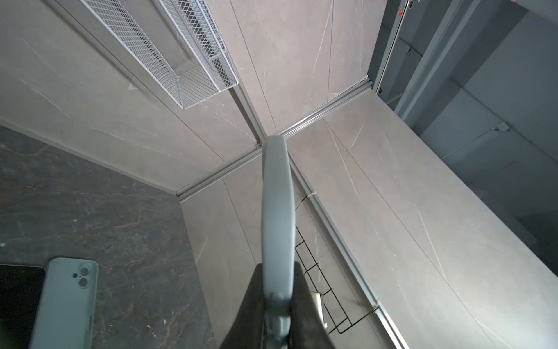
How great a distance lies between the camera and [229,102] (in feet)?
1.98

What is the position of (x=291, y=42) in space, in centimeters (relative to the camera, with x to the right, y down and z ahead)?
(3.6, -32.0, 54.2)

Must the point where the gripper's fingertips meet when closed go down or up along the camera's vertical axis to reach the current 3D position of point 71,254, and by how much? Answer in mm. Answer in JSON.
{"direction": "down", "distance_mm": 102}

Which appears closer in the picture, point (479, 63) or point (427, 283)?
point (427, 283)

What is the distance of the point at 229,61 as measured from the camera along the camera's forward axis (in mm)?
434

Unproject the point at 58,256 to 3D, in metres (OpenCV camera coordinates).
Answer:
(-0.381, 0.147, 0.338)

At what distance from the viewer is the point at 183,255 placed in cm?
64.7

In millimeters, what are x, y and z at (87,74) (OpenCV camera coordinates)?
(-377, -167, 383)

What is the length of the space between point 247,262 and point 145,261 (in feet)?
1.07

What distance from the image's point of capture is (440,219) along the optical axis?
0.64 meters

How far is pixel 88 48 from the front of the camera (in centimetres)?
35.7

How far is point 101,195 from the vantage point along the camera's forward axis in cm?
47.1

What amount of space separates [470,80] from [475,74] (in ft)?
0.27

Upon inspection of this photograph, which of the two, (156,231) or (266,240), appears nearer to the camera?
(266,240)

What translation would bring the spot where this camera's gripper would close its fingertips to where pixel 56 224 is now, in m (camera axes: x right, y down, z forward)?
(-0.406, 0.050, 0.262)

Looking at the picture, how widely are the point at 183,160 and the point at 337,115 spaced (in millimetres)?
645

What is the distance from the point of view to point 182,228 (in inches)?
28.19

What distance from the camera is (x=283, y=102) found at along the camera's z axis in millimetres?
718

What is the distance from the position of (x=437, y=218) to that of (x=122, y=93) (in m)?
0.95

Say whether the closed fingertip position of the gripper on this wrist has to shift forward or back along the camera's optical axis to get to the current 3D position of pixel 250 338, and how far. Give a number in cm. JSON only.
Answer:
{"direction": "back", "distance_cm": 3.9}

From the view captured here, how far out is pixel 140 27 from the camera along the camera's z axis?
0.37 meters

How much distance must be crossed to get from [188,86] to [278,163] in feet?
1.43

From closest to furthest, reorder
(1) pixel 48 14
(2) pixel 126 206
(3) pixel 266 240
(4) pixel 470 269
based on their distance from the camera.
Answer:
1. (3) pixel 266 240
2. (1) pixel 48 14
3. (2) pixel 126 206
4. (4) pixel 470 269

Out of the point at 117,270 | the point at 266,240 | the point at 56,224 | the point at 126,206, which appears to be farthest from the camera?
the point at 126,206

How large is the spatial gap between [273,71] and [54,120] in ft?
1.72

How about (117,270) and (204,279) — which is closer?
(117,270)

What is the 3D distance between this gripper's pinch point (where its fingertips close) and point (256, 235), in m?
0.68
